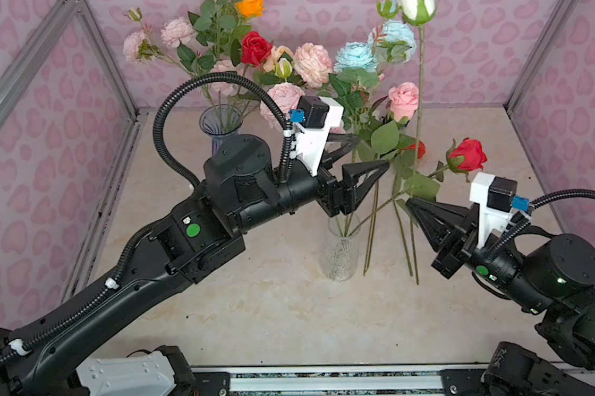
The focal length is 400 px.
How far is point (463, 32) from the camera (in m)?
1.078
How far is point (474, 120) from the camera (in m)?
1.232
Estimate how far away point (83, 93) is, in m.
1.022
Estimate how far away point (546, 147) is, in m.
1.119
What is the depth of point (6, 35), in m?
0.768
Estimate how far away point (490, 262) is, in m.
0.504
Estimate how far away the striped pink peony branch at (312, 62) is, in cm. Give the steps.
Endpoints: (297, 47), (328, 78)
Actual size ≈ 7.5 cm
Apparent size = √((328 - 297)² + (78 - 47)²) = 44 px
Distance from the camera = focal length · actual size / apparent size = 400 · 7.5 / 44 = 68.2 cm
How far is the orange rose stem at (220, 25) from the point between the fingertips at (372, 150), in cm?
49.0
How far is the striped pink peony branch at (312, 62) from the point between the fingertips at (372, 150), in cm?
21.3
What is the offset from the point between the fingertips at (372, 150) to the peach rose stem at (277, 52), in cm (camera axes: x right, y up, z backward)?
-14.2, 17.2, -16.6
